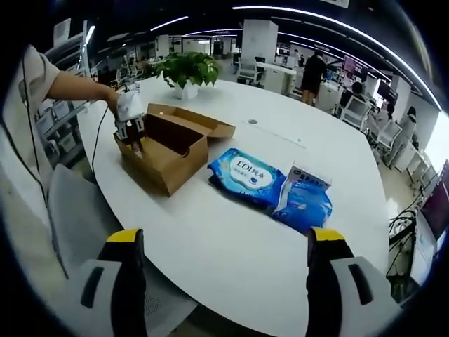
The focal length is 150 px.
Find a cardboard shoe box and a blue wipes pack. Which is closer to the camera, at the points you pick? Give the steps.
Cardboard shoe box: pixel (177, 133), depth ≈ 42.6 cm
Blue wipes pack: pixel (255, 182), depth ≈ 33.7 cm
Depths: 33.7 < 42.6
Closer to the camera: blue wipes pack
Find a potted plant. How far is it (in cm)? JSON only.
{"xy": [184, 71], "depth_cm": 63.6}
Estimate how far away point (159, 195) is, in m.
0.338
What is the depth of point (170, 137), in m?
0.454
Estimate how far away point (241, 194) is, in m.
0.321
